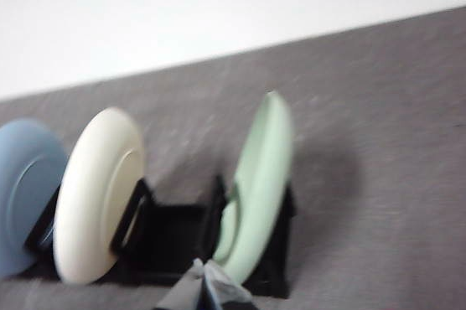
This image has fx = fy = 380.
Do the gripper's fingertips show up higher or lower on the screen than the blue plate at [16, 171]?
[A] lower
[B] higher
A
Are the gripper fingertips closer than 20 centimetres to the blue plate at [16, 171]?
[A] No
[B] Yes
A
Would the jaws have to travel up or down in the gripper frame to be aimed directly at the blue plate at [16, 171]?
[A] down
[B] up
A
